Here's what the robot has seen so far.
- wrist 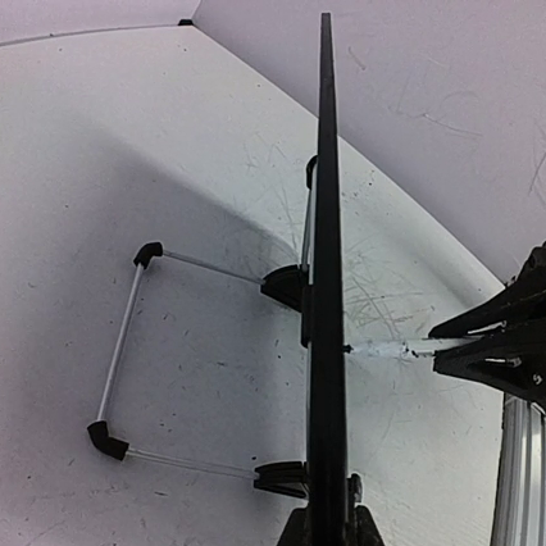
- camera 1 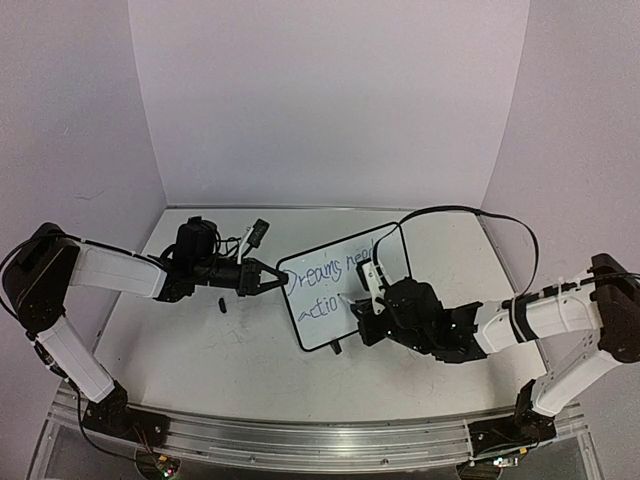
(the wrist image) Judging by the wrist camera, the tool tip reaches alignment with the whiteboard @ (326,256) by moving up.
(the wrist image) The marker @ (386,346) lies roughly 12.2 centimetres from the fingertips.
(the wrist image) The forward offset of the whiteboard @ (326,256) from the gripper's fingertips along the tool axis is 2.4 centimetres.
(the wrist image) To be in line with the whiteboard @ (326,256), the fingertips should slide 0.2 centimetres to the left.
